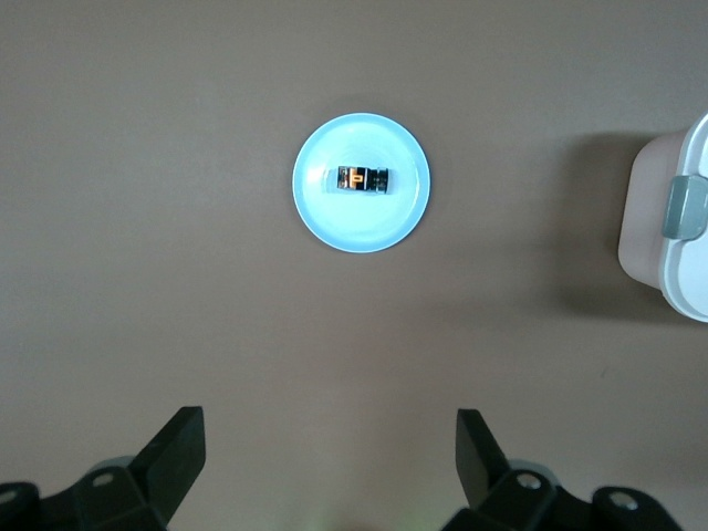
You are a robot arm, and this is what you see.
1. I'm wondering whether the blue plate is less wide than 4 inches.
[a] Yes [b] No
[b]
